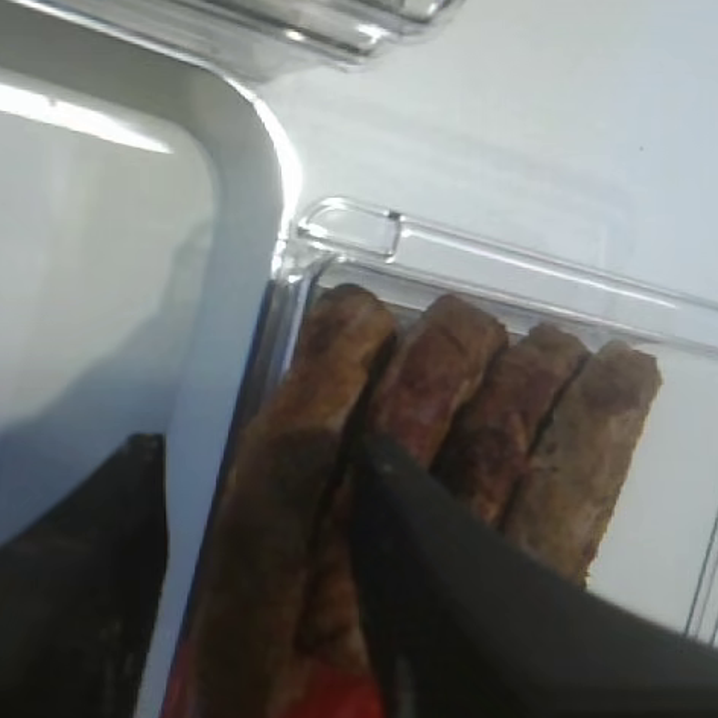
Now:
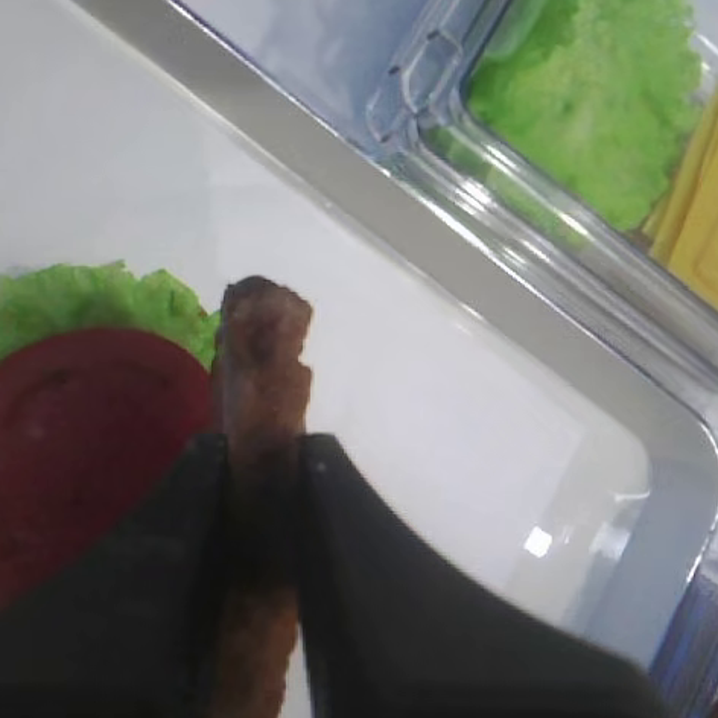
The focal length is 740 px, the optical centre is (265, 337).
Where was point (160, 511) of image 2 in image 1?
on the gripper
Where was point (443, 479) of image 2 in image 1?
out of view
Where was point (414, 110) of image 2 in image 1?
out of view
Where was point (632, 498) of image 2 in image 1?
[192, 221]
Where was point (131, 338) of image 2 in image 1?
out of view
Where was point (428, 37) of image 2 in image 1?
out of view
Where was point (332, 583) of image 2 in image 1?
on the gripper
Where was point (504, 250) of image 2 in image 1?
out of view
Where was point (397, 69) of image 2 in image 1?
out of view
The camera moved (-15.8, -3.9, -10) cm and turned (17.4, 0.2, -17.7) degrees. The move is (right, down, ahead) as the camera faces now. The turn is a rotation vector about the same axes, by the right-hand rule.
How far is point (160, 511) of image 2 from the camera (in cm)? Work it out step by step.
In image 1: it moves with the camera, so can't triangulate
Estimated depth ~ 9.0 cm
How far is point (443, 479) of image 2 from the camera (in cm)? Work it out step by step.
In image 1: out of view, so can't triangulate
Estimated depth ~ 26.2 cm
